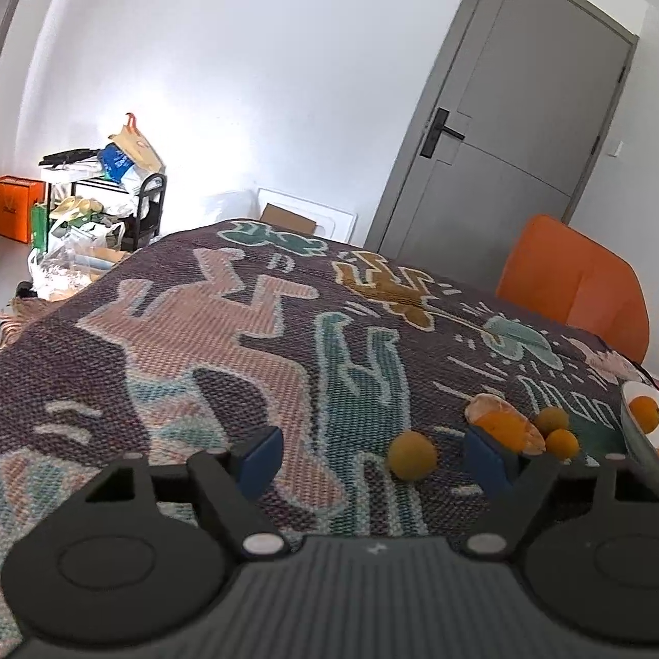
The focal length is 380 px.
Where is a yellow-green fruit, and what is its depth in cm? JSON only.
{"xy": [412, 456], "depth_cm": 19.1}
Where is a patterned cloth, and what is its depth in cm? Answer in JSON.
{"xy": [228, 329], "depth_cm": 25.2}
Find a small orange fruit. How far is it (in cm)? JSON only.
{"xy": [643, 407], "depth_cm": 32.3}
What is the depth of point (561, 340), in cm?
47.8
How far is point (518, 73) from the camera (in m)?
1.31
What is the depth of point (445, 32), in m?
1.22
